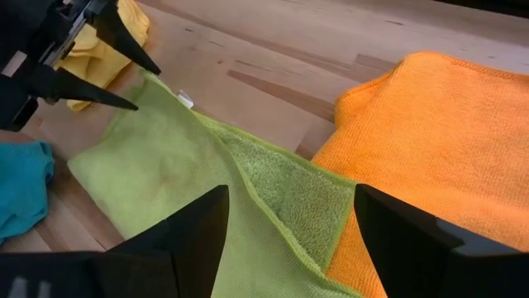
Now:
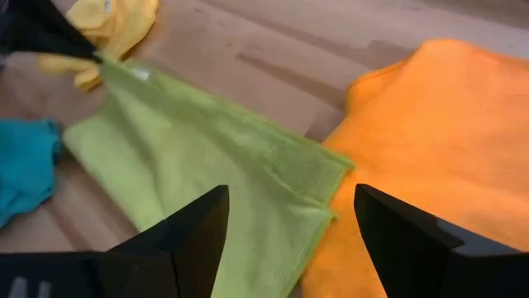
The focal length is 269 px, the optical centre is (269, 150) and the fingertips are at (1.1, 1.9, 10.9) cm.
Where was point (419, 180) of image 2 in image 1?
[410, 189]
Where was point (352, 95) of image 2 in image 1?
[341, 108]
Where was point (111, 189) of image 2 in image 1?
[112, 212]
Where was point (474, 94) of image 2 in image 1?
[458, 105]
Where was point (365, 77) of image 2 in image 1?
[353, 90]
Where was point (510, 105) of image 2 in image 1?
[492, 114]
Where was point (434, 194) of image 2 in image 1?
[425, 203]
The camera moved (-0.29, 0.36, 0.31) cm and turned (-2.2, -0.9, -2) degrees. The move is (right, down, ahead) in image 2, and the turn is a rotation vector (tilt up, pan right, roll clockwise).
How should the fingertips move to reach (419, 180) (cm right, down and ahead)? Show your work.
Same point in image 1: (410, 189)
Lens distortion: small
Without the rotation = (410, 189) rotated by (2.2, 0.9, 2) degrees = (413, 184)
Parallax in x = 413 - 419 = -6 px, too small to triangulate
Depth ≈ 18.3 cm
Right of the camera = (x - centre x) · depth / focal length = (419 - 269) · 18.3 / 269 = 10.2 cm
Down from the camera = (y - centre y) · depth / focal length = (180 - 150) · 18.3 / 269 = 2.0 cm
Offset = (right, down, depth) - fingertips = (10.2, 2.0, 18.3) - (1.1, 1.9, 10.9) = (9.1, 0.1, 7.4) cm
If I closed now, would that point be between the fingertips? no
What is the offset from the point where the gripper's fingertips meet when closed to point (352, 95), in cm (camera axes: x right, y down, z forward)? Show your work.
Same point in image 1: (341, 108)
Lens distortion: small
Without the rotation = (341, 108) rotated by (2.2, 0.9, 2) degrees = (348, 100)
Parallax in y = 100 - 95 = 5 px, too small to triangulate
Depth ≈ 21.6 cm
Right of the camera = (x - centre x) · depth / focal length = (352 - 269) · 21.6 / 269 = 6.7 cm
Down from the camera = (y - centre y) · depth / focal length = (95 - 150) · 21.6 / 269 = -4.4 cm
Offset = (right, down, depth) - fingertips = (6.7, -4.4, 21.6) - (1.1, 1.9, 10.9) = (5.6, -6.3, 10.7) cm
If I closed now, would that point be between the fingertips? no
